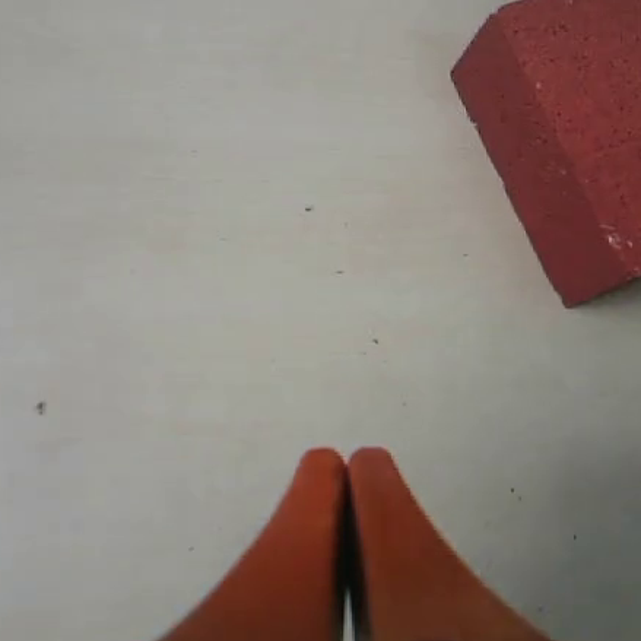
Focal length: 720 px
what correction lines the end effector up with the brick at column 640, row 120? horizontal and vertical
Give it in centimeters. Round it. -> 11 right, 4 up
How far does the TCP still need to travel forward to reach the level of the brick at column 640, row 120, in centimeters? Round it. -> 19
